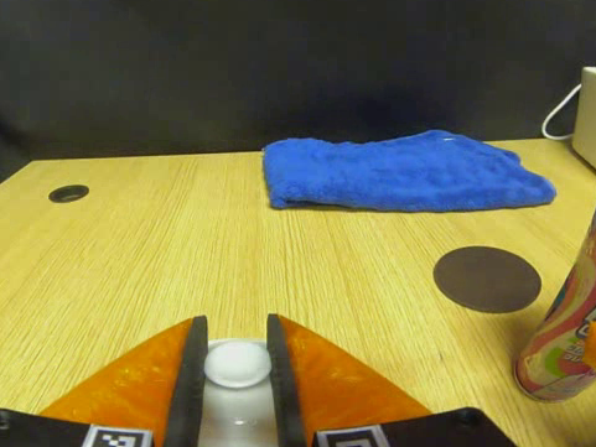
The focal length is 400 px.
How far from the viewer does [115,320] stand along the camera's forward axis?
0.882ft

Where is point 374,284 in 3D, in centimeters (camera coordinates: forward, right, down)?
(31.0, 6.2, 5.6)

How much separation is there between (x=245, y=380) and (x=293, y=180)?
1.127 feet

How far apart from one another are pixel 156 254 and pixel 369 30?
41.8 centimetres

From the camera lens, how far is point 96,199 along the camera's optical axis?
463mm

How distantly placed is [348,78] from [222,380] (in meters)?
0.502

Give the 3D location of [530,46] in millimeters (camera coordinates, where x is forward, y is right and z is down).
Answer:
(471, 371, -276)

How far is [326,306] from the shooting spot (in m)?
0.290

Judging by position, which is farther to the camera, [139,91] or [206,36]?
[139,91]

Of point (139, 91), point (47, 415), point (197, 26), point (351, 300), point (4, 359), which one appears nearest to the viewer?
point (47, 415)

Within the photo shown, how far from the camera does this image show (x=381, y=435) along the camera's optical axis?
0.255ft

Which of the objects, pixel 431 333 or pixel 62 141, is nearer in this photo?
pixel 431 333

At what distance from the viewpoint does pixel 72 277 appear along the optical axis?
1.017 feet

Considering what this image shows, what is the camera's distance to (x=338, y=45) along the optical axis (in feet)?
1.589

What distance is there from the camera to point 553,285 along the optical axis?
0.895ft

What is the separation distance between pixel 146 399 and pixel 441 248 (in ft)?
1.001

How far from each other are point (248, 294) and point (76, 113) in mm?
451

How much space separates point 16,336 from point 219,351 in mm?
205

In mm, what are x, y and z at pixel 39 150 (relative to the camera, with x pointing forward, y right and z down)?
(552, -433, -127)

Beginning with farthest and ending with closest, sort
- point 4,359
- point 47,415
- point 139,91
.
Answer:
point 139,91 > point 4,359 > point 47,415

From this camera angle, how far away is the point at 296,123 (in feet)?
1.862

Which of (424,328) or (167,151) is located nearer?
(424,328)

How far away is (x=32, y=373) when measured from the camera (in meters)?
0.201
